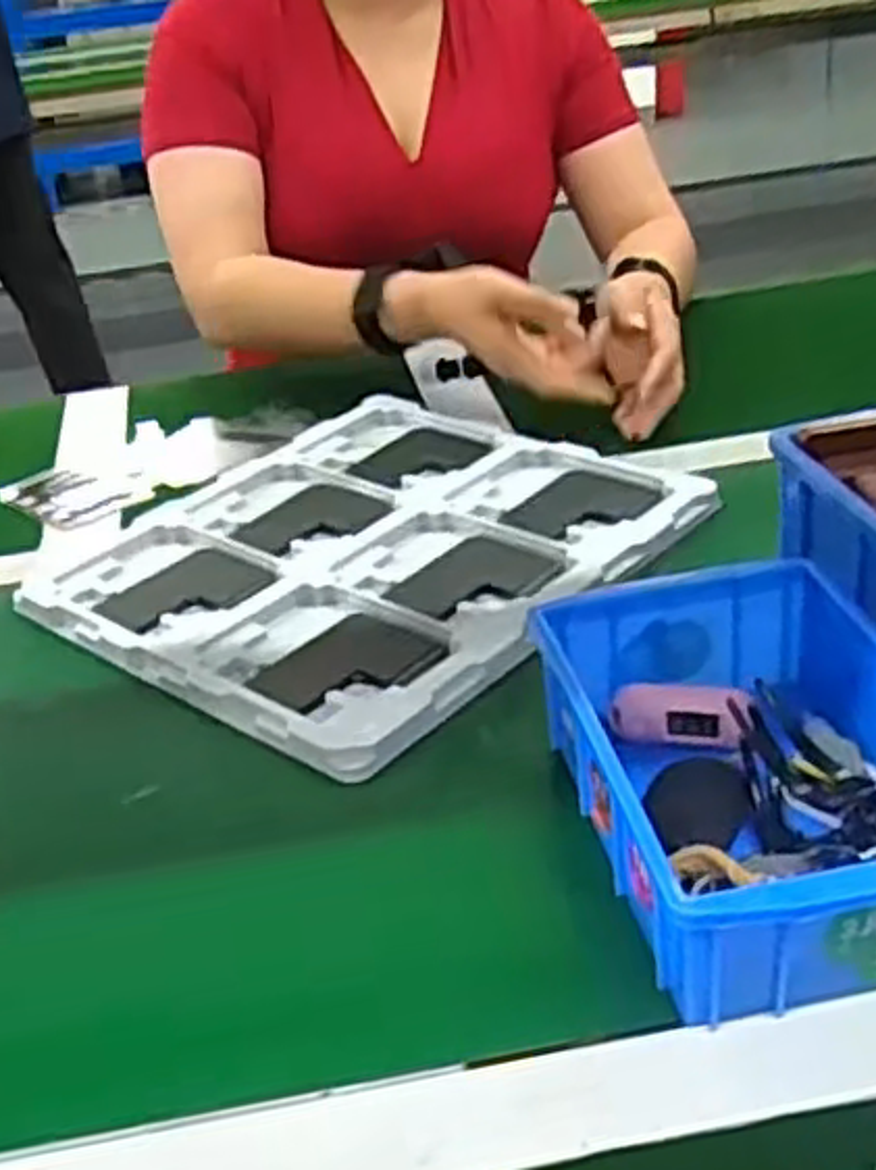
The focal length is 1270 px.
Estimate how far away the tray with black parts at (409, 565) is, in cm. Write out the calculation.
Edge pixels: (16, 609), (718, 498)
True span ≈ 41.8 cm
Apparent span = sqrt((718 - 16)^2 + (609 - 498)^2) = 711 px
Depth = focal length * true span / apparent span = 1270 * 41.8 / 711 = 74.7 cm
